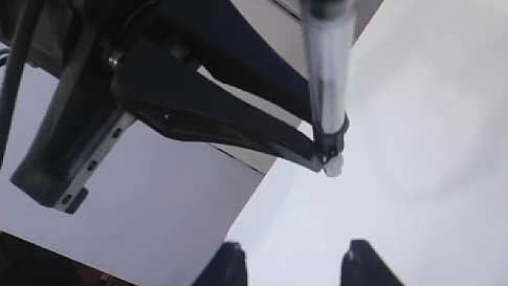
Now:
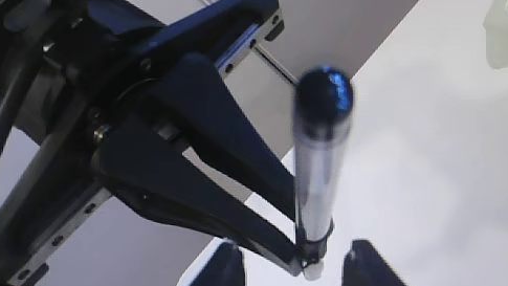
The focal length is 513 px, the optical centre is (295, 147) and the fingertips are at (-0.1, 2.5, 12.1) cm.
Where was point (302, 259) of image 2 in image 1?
[322, 154]
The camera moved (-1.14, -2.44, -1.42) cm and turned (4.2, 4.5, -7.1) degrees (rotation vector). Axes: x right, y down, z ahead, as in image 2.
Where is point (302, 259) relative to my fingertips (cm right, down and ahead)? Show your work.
In image 1: (322, 154)
Lens distortion: small
Without the rotation = (322, 154) rotated by (-4.2, -4.5, 7.1) degrees = (278, 192)
Parallax in y = 192 - 259 = -67 px
Pixels from centre = 192 - 147 = 45 px
Depth = (focal length × move down - pixels from centre × move ahead) / parallax = (513 × (-2.44) - 45 × (-1.42)) / (-67) = (-1251.72 - (-63.9)) / (-67) = -1187.82 / (-67) = 17.7 cm
Right of the camera = (x - centre x) × depth / focal length = (302 - 295) × 17.7 / 513 = 0.2 cm
Down from the camera = (y - centre y) × depth / focal length = (259 - 147) × 17.7 / 513 = 3.9 cm
From the fingertips = (right, down, depth) - fingertips = (0.2, 3.9, 17.7) - (-0.1, 2.5, 12.1) = (0.3, 1.4, 5.6) cm
Is that point where the fingertips would close? no
